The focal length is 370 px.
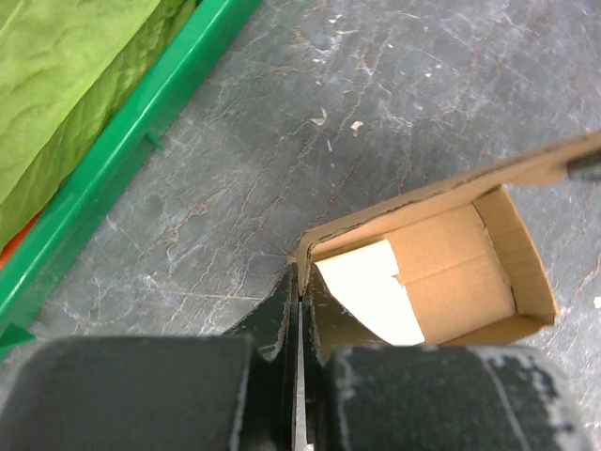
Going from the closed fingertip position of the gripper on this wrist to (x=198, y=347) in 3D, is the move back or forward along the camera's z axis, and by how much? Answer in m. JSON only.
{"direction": "back", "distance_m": 0.116}

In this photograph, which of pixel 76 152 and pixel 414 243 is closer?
pixel 76 152

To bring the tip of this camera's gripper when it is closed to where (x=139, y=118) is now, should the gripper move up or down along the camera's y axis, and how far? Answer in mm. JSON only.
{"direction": "up", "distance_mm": 68}

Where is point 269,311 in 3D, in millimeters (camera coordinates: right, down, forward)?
(-10, 22, 96)

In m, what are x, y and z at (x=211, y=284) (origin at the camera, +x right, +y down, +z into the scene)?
(-0.057, 0.035, 0.221)

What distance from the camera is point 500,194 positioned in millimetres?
216

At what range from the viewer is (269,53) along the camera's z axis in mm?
241

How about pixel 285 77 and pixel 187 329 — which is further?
pixel 285 77

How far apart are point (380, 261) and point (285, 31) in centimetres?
16.3

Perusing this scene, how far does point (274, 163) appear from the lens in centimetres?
23.3

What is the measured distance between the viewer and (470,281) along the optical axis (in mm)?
229

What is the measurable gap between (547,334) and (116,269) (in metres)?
0.28

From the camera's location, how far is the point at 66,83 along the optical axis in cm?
13.6

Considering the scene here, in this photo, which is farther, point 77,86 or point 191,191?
point 191,191

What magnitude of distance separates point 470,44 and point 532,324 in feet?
0.63

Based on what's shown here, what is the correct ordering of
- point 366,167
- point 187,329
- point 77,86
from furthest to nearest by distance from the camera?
1. point 366,167
2. point 187,329
3. point 77,86

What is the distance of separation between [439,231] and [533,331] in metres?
0.08

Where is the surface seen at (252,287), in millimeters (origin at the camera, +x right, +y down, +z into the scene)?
(-33, 37, 223)

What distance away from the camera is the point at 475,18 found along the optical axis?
262mm

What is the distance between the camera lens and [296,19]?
0.806 ft

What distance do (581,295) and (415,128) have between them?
0.16 metres

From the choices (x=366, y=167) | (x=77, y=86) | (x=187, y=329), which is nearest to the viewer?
(x=77, y=86)

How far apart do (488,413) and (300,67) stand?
0.24 m

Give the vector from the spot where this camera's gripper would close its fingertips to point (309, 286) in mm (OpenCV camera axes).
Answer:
(3, 0, -30)

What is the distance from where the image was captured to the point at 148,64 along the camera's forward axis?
17.5 centimetres

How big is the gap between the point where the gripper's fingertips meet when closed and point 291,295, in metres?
0.04

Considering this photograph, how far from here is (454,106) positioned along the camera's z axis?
25.2 cm
